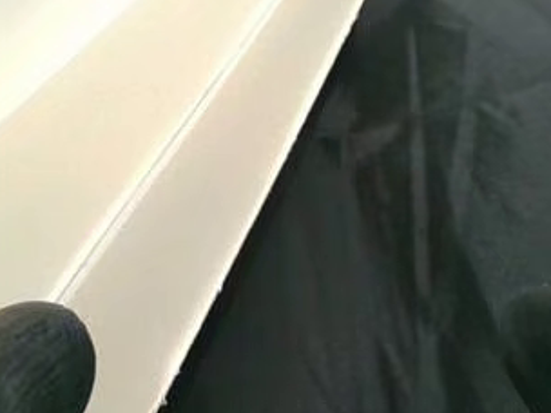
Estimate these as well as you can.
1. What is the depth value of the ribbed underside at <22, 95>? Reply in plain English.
The ribbed underside at <22, 95> is at a depth of 15.4 centimetres.
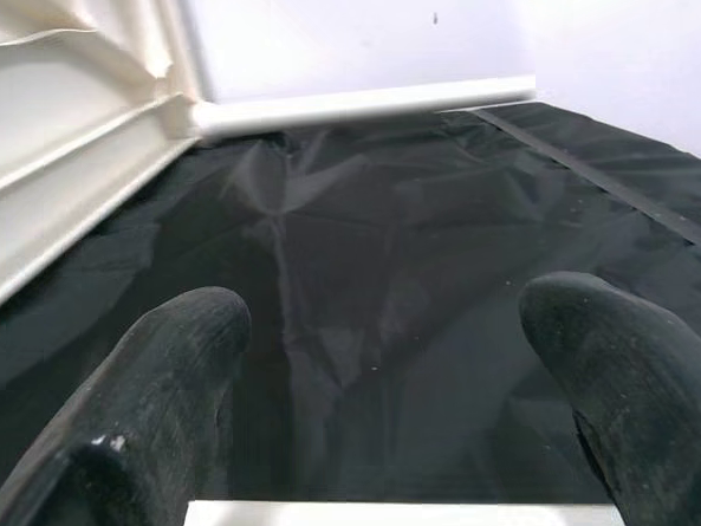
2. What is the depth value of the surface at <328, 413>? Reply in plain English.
The surface at <328, 413> is at a depth of 20.9 centimetres.
